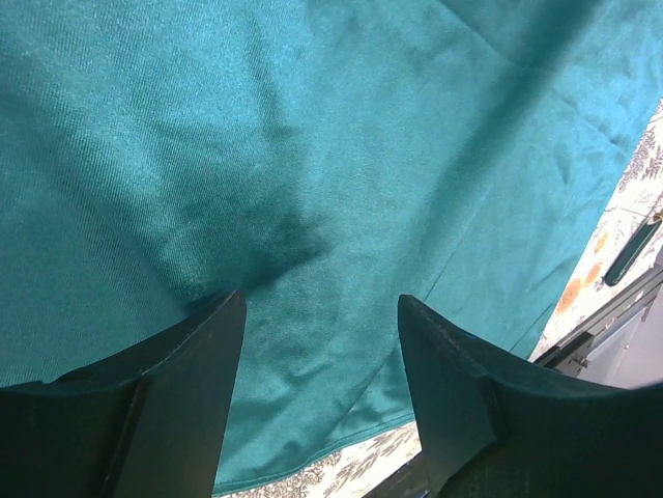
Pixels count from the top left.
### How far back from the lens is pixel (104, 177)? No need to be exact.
approx. 0.11m

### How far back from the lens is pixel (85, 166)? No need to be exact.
approx. 0.11m

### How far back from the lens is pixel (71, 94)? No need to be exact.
approx. 0.10m

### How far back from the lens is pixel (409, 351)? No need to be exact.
approx. 0.13m

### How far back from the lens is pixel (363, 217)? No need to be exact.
approx. 0.18m

